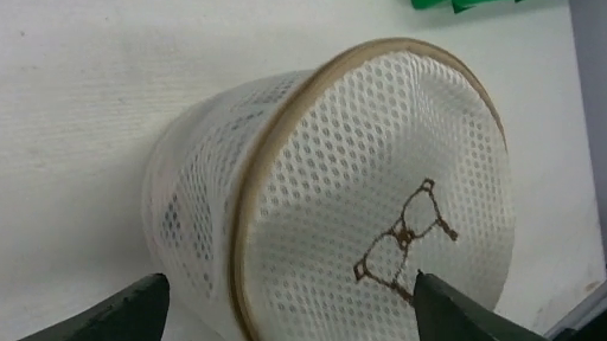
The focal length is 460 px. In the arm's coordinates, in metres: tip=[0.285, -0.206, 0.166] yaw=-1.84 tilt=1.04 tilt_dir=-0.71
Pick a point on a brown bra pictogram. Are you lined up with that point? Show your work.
Brown bra pictogram: at (404, 239)
Where the gripper would land if lowered vertically: (263, 272)
Error right in the image ≈ 0.069 m
Error up in the image ≈ 0.011 m
Image right, in the arm's axes = (cos(yaw), sin(yaw)) = (cos(-1.84), sin(-1.84)) = (-0.266, -0.964)
Image up, in the arm's axes = (-sin(yaw), cos(yaw)) = (0.964, -0.266)
Move = error right × image right + error up × image up = 0.069 × (-0.266, -0.964) + 0.011 × (0.964, -0.266) = (-0.008, -0.069) m
New position = tip + move = (0.285, -0.206) + (-0.008, -0.069) = (0.277, -0.275) m
Length of the move = √((-0.008)² + (-0.069)²) = 0.069 m
Lined up (within 0.02 m)? 0.069 ≥ 0.02, so no
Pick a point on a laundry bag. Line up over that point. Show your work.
Laundry bag: at (375, 235)
Where the gripper would land if lowered vertically: (263, 272)
Error right in the image ≈ 0.052 m
Error up in the image ≈ 0.013 m
Image right, in the arm's axes = (cos(yaw), sin(yaw)) = (cos(-1.84), sin(-1.84)) = (-0.266, -0.964)
Image up, in the arm's axes = (-sin(yaw), cos(yaw)) = (0.964, -0.266)
Move = error right × image right + error up × image up = 0.052 × (-0.266, -0.964) + 0.013 × (0.964, -0.266) = (-0.001, -0.054) m
New position = tip + move = (0.285, -0.206) + (-0.001, -0.054) = (0.284, -0.260) m
Length of the move = √((-0.001)² + (-0.054)²) = 0.054 m
Lined up to begin with (within 0.02 m)? 0.054 ≥ 0.02, so no
